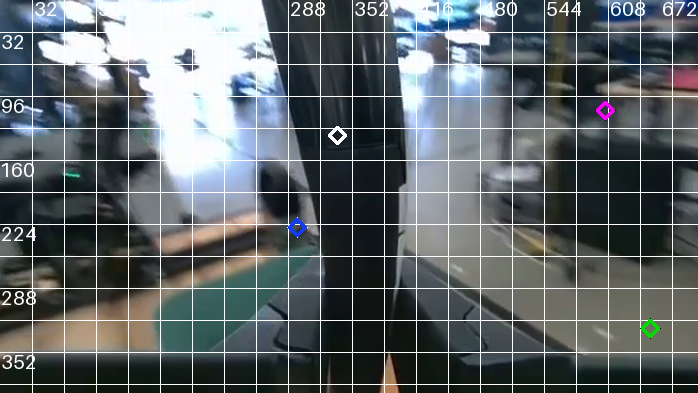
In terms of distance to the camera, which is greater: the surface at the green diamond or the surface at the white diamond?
the surface at the green diamond
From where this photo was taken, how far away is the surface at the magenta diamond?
approx. 8.0 feet
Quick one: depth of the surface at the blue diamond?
approx. 2.1 feet
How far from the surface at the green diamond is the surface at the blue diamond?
approx. 6.1 feet
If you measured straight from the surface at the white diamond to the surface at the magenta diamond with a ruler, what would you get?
approx. 9.3 feet
